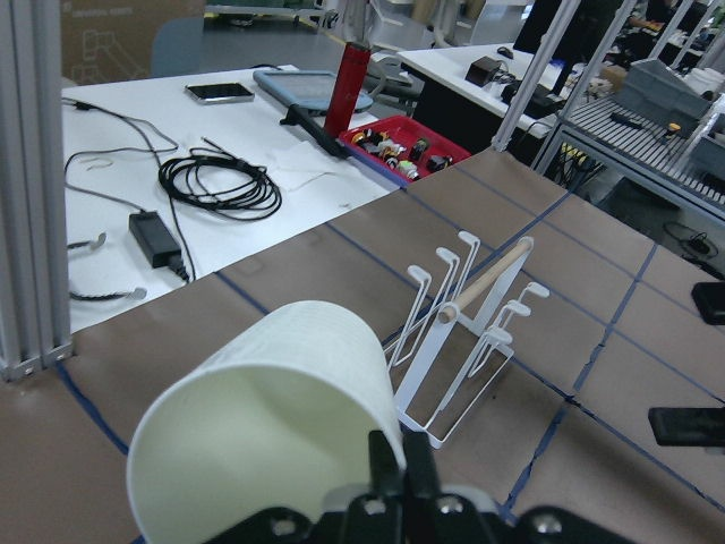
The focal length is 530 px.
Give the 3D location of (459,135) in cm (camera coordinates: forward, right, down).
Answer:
(219.9, 39.3, -58.1)

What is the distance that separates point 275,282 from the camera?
2.467 feet

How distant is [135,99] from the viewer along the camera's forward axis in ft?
3.927

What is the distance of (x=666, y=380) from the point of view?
33.78 inches

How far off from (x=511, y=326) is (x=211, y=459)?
28.41 inches

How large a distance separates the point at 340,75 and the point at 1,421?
1036 millimetres

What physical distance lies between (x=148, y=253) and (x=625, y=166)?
5.096 ft

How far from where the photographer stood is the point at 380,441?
0.489ft

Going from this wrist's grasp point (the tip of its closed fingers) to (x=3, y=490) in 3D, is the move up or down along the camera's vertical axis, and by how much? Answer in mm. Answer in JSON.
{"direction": "down", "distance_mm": 127}

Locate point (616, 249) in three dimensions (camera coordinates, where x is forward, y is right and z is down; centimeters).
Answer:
(117.7, 56.3, -5.5)

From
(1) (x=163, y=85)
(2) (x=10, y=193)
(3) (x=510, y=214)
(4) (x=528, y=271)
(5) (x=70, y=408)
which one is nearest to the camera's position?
(2) (x=10, y=193)

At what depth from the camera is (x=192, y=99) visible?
4.176 feet

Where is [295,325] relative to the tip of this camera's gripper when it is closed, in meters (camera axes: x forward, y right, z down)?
(0.021, -0.037, -0.040)

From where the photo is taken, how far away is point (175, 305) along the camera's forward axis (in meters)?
0.662

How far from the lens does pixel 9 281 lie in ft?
1.463

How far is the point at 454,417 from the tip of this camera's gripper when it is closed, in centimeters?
52.8

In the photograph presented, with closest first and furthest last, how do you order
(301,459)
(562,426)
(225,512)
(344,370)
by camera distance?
(344,370), (225,512), (301,459), (562,426)

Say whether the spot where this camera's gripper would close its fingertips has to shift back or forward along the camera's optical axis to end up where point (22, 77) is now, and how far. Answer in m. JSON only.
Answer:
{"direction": "forward", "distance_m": 0.202}

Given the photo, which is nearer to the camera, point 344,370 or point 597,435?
point 344,370

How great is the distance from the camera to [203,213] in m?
0.954

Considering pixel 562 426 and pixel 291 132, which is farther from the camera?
pixel 291 132

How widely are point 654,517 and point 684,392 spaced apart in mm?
288

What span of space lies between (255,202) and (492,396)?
579mm

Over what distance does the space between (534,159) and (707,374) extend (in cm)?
119.8

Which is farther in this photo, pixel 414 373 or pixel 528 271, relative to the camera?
pixel 528 271

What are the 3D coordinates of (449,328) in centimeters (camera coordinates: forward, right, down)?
(54.4, 8.7, 5.6)

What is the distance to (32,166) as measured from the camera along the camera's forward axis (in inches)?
15.90
